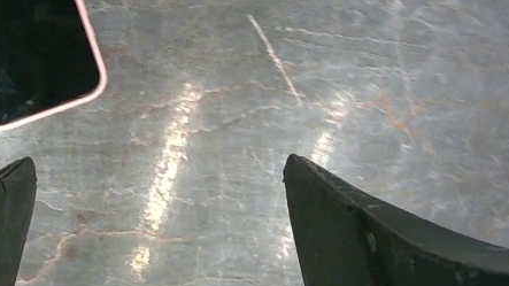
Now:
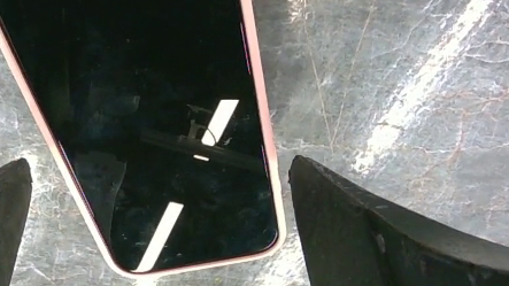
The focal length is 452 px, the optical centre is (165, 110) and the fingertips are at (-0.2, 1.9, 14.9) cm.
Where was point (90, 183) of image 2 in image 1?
out of view
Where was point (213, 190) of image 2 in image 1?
[44, 34]
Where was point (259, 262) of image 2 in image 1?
[97, 115]
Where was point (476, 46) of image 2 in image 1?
out of view
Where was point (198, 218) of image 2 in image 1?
[38, 60]
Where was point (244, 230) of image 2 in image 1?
[74, 72]
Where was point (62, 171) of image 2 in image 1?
out of view
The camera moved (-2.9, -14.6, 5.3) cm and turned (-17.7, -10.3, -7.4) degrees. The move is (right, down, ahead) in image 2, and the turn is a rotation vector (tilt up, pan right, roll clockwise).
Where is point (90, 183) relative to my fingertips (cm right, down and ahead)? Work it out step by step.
In image 1: out of view, so can't triangulate
Depth by eye ≈ 16.4 cm
Right of the camera = (x − centre x) × depth / focal length = (90 − 165) × 16.4 / 452 = -2.7 cm
Down from the camera = (y − centre y) × depth / focal length = (183 − 110) × 16.4 / 452 = 2.6 cm
Offset = (right, down, depth) − fingertips = (-2.7, 2.6, 16.4) − (-0.2, 1.9, 14.9) = (-2.5, 0.7, 1.5) cm
Between the fingers? maybe
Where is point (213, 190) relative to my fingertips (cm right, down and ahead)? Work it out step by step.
In image 1: (44, 34)
Lens distortion: small
Corrected for the turn = (44, 34) rotated by (17.7, 10.3, 7.4) degrees = (141, -129)
Parallax in y = -129 − 190 = -319 px
Pixels from centre = -129 − 110 = -239 px
Depth = (focal length × move down − pixels from centre × move ahead) / parallax = (452 × (-14.6) − (-239) × 5.3) / (-319) = (-6599.2 − (-1266.7)) / (-319) = -5332.5 / (-319) = 16.7 cm
Right of the camera = (x − centre x) × depth / focal length = (213 − 165) × 16.7 / 452 = 1.8 cm
Down from the camera = (y − centre y) × depth / focal length = (190 − 110) × 16.7 / 452 = 3.0 cm
Offset = (right, down, depth) − fingertips = (1.8, 3.0, 16.7) − (-0.2, 1.9, 14.9) = (2.0, 1.1, 1.8) cm
Between the fingers? no
